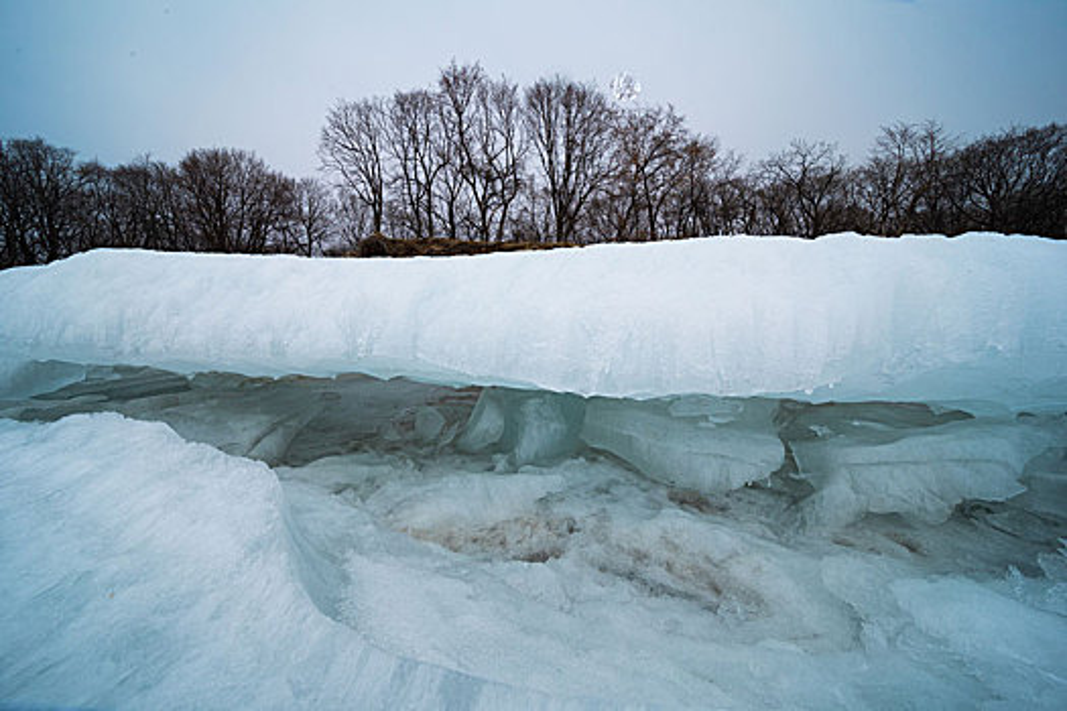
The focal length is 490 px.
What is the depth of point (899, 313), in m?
1.415
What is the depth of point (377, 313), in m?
1.758
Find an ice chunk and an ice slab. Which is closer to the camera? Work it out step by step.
Ice chunk: pixel (917, 470), depth ≈ 173.4 cm
Ice slab: pixel (687, 441), depth ≈ 199.2 cm
Compare the depths: 173.4 < 199.2
Answer: ice chunk
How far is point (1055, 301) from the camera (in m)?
1.369
